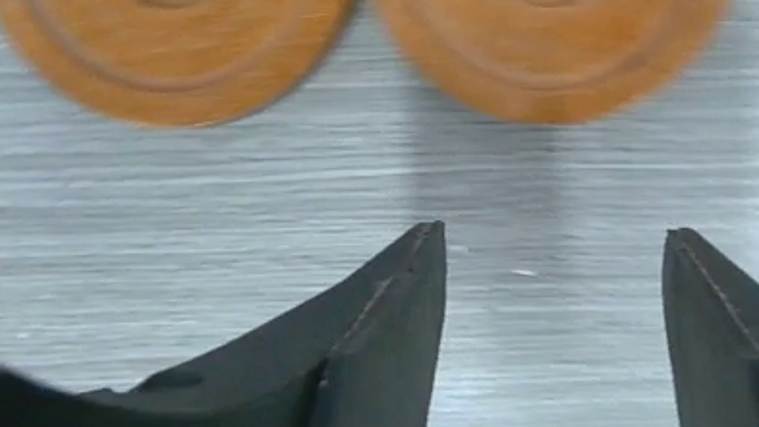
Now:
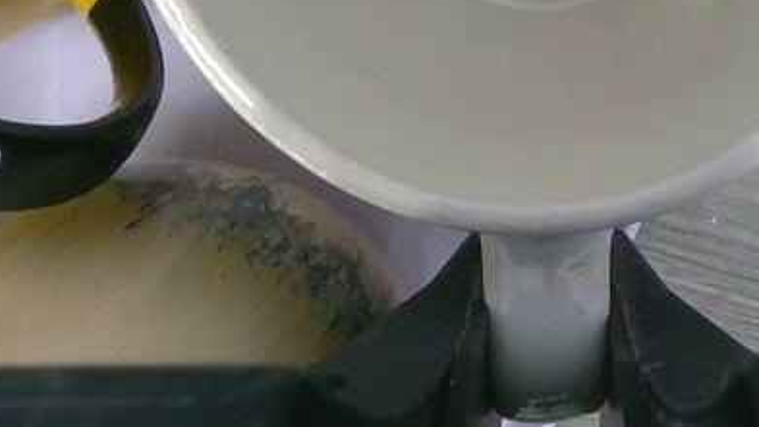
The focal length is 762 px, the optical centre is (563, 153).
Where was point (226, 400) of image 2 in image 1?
on the gripper
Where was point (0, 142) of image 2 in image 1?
out of view
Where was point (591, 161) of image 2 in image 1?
out of view
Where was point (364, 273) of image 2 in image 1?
out of view
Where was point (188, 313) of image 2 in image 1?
out of view
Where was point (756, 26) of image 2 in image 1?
out of view
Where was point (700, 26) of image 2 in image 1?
out of view
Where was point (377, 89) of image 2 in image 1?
out of view
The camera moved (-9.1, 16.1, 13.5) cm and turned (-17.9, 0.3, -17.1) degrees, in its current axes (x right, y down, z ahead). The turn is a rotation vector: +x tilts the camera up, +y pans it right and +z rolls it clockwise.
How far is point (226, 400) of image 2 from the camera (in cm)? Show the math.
Same point in image 1: it moves with the camera, so can't triangulate
Estimated depth ~ 3.7 cm
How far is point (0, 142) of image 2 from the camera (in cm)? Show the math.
Same point in image 1: out of view, so can't triangulate
Estimated depth ~ 9.8 cm
